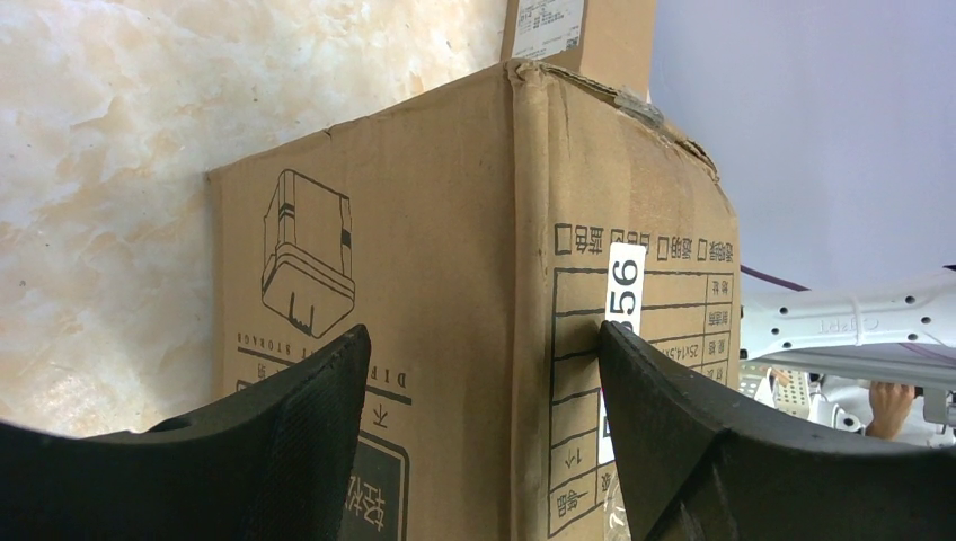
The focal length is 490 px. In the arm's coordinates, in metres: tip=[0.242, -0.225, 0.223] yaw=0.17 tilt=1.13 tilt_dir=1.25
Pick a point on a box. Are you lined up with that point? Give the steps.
Box: at (484, 338)
Going straight down, the gripper lands at: (486, 333)
Gap right in the picture ≈ -0.013 m
Gap up in the picture ≈ 0.000 m
Picture right, in the arm's axes = (cos(yaw), sin(yaw)) = (cos(0.17), sin(0.17)) = (0.986, 0.169)
Picture up, in the arm's axes = (-sin(yaw), cos(yaw)) = (-0.169, 0.986)
Move = gap right × picture right + gap up × picture up = -0.013 × (0.986, 0.169) + 0.000 × (-0.169, 0.986) = (-0.013, -0.002) m
Target = tip + move = (0.242, -0.225) + (-0.013, -0.002) = (0.229, -0.227) m
Distance to move = √((-0.013)² + (-0.002)²) = 0.013 m
Lined up (within 0.02 m)? 0.013 < 0.02, so yes
